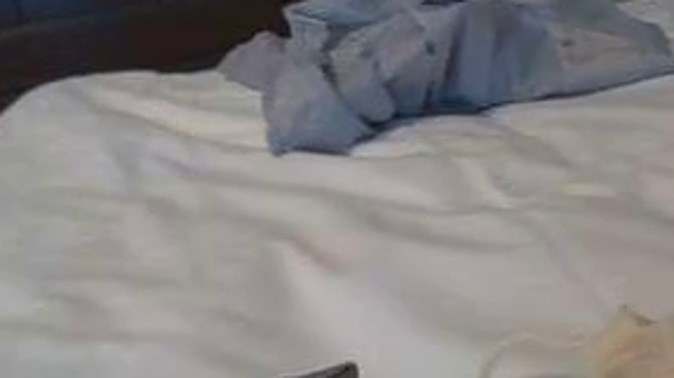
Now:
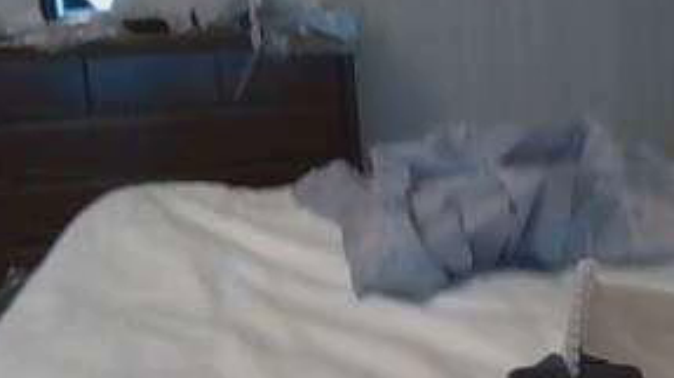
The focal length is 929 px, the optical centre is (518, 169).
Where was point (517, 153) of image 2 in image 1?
out of view
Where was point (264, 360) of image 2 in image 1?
[172, 225]
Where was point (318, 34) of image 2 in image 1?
out of view
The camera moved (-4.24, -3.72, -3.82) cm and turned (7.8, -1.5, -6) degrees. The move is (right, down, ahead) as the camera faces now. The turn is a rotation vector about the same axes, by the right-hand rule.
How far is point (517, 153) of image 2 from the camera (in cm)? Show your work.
Same point in image 1: out of view, so can't triangulate
Depth by eye: about 103.3 cm
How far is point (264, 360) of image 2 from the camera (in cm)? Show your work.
Same point in image 1: (172, 225)
Lens distortion: small
With the camera's turn undone = (172, 225) rotated by (-7.8, 1.5, 6) degrees = (184, 317)
Parallax in x = 184 - 264 = -80 px
Pixels from centre = 184 - 518 = -334 px
Depth = (focal length * move right - pixels from centre * move ahead) / parallax = (929 * (-4.24) - (-334) * (-3.82)) / (-80) = (-3938.96 - 1275.88) / (-80) = -5214.84 / (-80) = 65.2 cm
